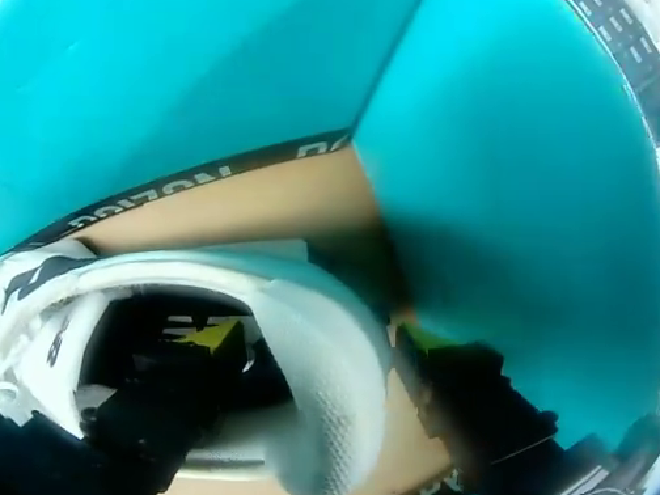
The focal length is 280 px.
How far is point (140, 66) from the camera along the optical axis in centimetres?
5.2

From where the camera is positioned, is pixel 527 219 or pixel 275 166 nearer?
pixel 527 219

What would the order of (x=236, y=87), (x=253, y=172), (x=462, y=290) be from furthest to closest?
(x=253, y=172), (x=462, y=290), (x=236, y=87)

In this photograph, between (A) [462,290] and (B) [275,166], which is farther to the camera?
(B) [275,166]

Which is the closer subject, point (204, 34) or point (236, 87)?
point (204, 34)

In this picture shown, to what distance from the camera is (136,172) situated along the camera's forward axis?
105 millimetres

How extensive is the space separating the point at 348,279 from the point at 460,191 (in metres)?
0.09

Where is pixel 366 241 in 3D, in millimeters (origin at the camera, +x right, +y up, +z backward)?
(21, 3, -163)

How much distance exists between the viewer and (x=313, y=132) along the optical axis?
13.4 centimetres

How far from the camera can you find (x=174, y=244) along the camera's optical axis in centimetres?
14.3

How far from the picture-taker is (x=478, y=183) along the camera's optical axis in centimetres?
8.0

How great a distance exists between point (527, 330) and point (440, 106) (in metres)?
0.08

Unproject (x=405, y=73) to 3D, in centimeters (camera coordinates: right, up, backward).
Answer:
(2.9, 6.6, -8.8)

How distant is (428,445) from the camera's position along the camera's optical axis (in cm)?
16.0

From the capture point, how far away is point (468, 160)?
8.0 cm

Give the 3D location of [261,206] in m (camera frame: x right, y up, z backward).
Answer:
(-0.039, 0.023, -0.154)

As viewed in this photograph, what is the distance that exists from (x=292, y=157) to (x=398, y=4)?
107 millimetres

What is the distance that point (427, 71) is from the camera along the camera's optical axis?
7.7cm

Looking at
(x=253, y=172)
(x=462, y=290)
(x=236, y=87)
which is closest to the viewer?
(x=236, y=87)

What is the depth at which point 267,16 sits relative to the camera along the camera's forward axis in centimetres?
5.5

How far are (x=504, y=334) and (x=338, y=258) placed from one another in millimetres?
99

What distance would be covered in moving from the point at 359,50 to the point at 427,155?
4.8cm

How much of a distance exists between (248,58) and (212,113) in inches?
1.18
